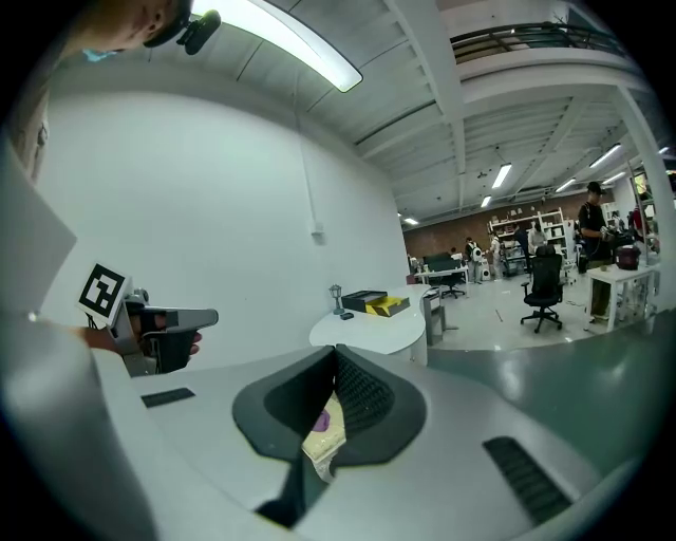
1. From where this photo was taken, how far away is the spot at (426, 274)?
394.2 centimeters.
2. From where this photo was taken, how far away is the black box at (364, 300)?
91.4 centimeters.
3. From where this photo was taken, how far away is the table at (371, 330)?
66.2 centimeters.
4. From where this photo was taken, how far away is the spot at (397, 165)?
245.8 centimeters.
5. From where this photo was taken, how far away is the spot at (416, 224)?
500.3 centimeters.
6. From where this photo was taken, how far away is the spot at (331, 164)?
135.7 centimeters.
